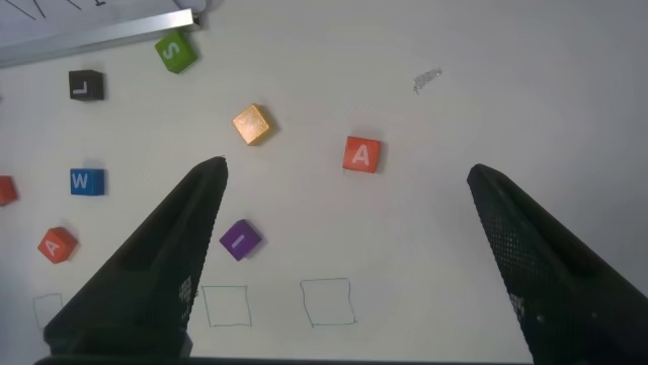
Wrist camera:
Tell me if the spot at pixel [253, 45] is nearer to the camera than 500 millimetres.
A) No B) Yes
B
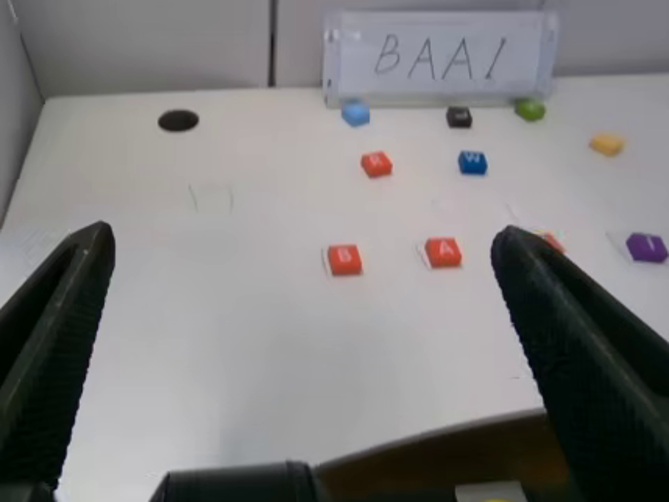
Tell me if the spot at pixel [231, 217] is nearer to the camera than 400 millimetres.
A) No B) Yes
A
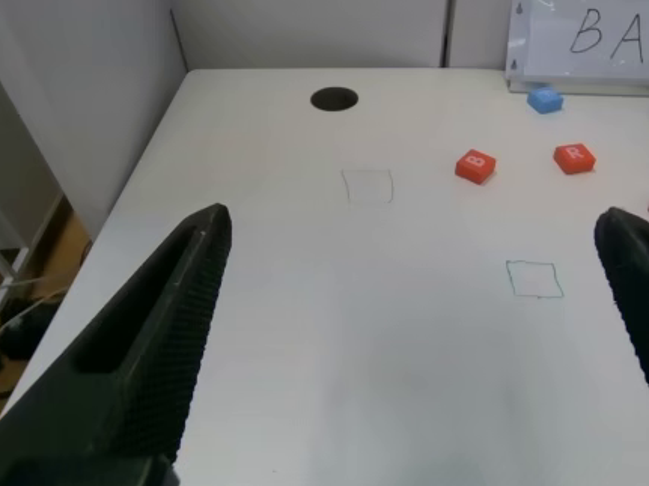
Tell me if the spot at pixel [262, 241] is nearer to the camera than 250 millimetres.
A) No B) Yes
A
